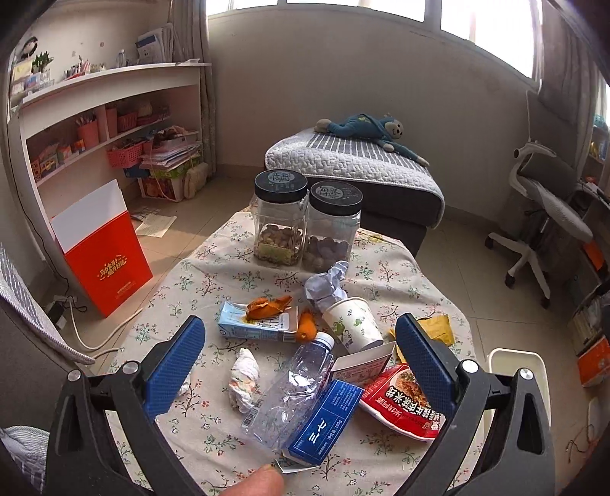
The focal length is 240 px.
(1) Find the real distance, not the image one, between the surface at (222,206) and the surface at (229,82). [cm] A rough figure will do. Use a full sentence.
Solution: Going straight from the surface at (222,206) to the surface at (229,82) covers 73 centimeters.
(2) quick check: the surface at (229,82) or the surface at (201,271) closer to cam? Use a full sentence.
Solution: Weighing the surface at (229,82) against the surface at (201,271) for camera distance, the nearer is the surface at (201,271).
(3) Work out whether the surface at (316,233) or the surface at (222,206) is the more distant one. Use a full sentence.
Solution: Between the surface at (316,233) and the surface at (222,206), the one lying at greater depth is the surface at (222,206).
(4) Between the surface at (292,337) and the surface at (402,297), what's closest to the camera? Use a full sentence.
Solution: For the surface at (292,337) versus the surface at (402,297), closer to the camera is the surface at (292,337).
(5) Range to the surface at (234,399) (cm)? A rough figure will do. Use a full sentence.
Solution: The camera is separated from the surface at (234,399) by 27 centimeters.
